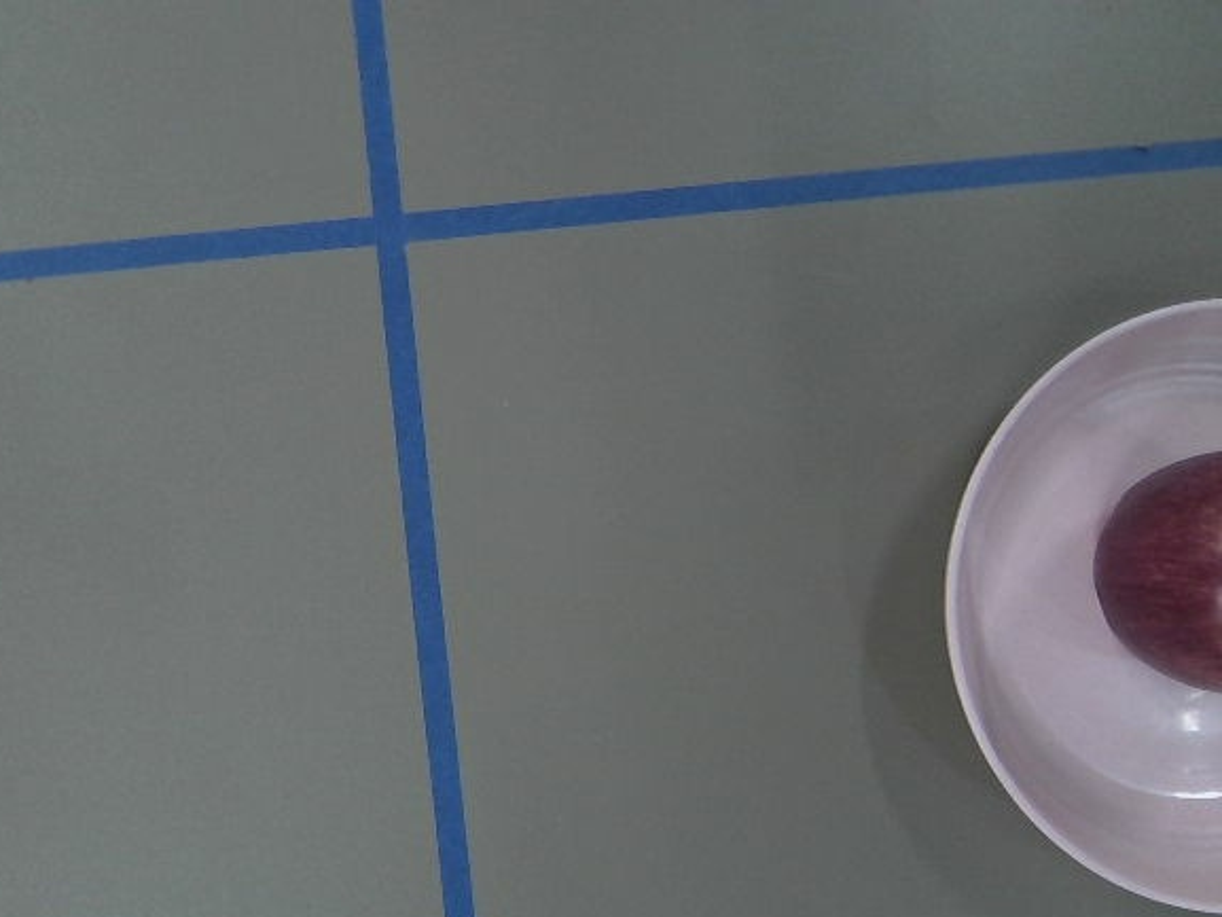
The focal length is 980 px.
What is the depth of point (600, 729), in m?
0.34
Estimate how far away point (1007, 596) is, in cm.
33.6
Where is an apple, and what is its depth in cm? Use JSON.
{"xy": [1159, 551], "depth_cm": 29.2}
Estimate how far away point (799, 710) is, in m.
0.34
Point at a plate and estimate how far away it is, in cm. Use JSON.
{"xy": [1102, 746], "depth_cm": 33.5}
